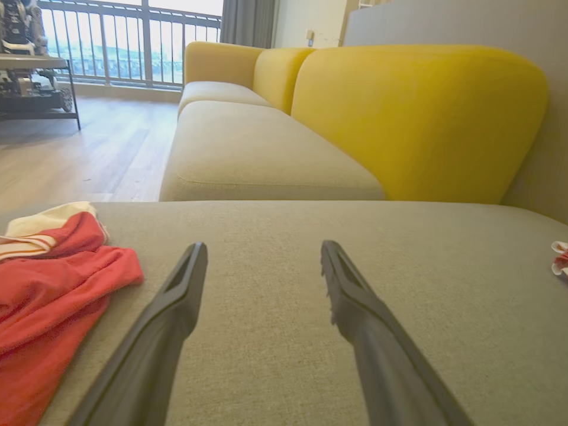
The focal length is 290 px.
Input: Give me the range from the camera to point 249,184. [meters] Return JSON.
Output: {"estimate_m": 0.661}
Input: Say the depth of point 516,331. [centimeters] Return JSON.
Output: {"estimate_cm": 28.7}
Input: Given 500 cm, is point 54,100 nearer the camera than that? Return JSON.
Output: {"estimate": true}
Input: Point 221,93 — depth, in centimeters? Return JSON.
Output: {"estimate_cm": 184.5}
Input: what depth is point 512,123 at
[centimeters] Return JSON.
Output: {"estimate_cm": 70.5}
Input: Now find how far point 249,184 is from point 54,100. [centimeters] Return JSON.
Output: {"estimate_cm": 256.6}
